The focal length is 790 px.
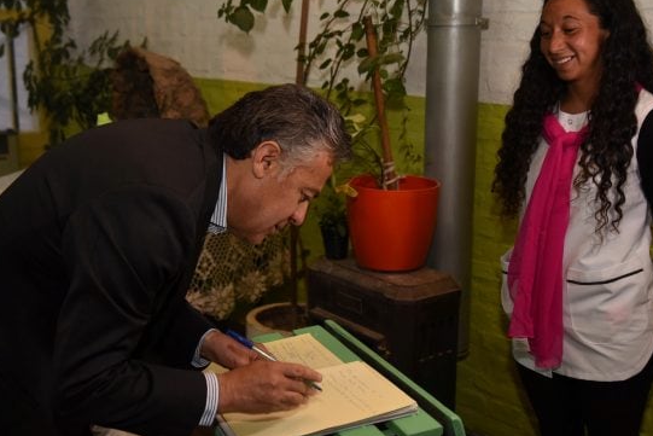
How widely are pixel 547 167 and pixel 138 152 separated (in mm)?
1080

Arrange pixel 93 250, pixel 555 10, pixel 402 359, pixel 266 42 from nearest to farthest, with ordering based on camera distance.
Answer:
pixel 93 250, pixel 555 10, pixel 402 359, pixel 266 42

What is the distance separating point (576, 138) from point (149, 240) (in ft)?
3.71

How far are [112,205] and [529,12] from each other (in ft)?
5.41

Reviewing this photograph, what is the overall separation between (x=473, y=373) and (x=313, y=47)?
1.28 metres

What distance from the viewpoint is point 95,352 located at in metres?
1.13

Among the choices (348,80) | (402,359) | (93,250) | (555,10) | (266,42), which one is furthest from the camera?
(266,42)

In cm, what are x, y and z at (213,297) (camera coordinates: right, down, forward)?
(-43, 30, 297)

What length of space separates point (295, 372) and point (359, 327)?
3.64 feet

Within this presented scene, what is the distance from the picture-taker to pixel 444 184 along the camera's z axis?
8.10ft

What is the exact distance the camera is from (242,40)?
3513 millimetres

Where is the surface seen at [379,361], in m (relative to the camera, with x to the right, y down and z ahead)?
(0.10, 0.28, 1.54)

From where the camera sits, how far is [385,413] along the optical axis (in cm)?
131

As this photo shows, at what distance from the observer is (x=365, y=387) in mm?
1403

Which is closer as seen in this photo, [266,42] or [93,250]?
[93,250]

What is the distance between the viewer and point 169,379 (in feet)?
4.02

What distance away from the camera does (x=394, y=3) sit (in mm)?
2710

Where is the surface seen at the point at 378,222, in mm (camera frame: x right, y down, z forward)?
(153, 14, 2362)

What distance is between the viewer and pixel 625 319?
182cm

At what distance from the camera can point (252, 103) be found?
53.3 inches

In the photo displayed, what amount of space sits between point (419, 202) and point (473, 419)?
36.3 inches

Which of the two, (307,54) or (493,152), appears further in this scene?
(307,54)
